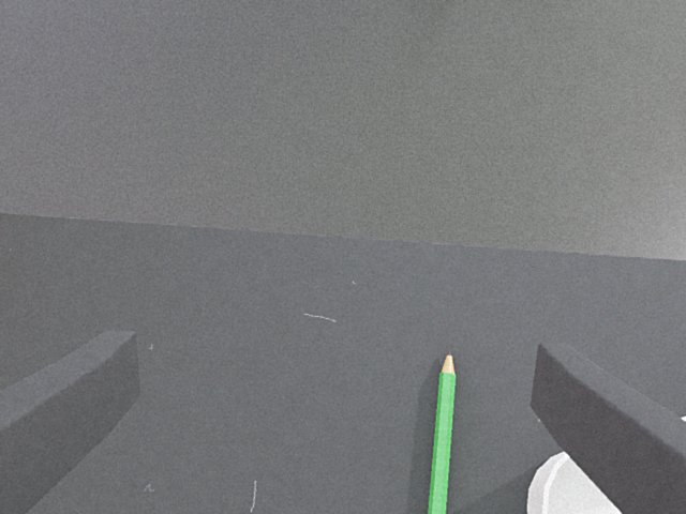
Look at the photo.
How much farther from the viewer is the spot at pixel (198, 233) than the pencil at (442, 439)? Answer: about 0.136 m
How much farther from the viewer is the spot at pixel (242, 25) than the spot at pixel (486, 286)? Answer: about 1.421 m
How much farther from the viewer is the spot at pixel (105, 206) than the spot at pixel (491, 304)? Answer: about 1.175 m
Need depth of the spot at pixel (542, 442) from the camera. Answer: about 0.322 m
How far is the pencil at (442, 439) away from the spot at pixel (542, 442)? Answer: about 0.067 m
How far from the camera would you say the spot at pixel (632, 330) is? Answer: about 0.340 m
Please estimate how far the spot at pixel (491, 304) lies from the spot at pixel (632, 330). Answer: about 0.097 m
